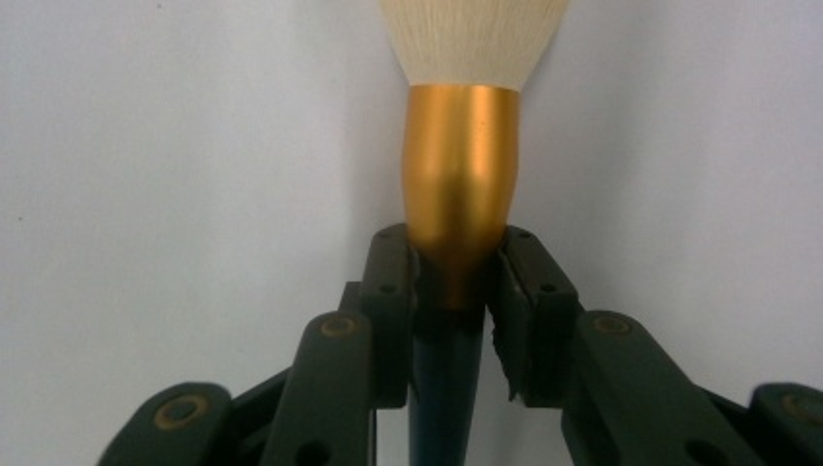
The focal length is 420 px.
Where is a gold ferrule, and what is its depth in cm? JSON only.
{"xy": [460, 119], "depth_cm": 7.4}
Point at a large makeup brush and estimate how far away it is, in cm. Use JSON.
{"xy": [470, 43], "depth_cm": 7.4}
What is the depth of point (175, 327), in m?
0.109
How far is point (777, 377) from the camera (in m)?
0.121
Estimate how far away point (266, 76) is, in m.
0.101
